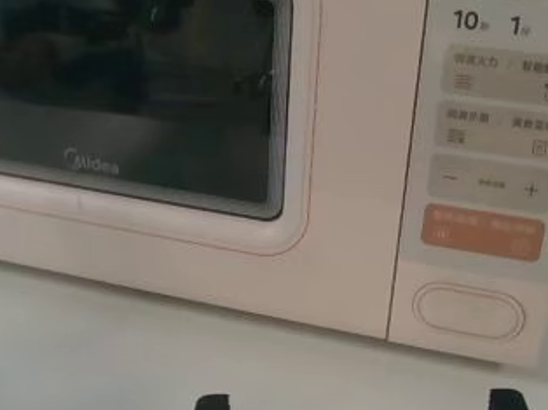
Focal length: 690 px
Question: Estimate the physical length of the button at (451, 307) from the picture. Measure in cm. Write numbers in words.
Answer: Six centimetres

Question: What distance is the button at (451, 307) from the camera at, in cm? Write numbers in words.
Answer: Thirty-six centimetres

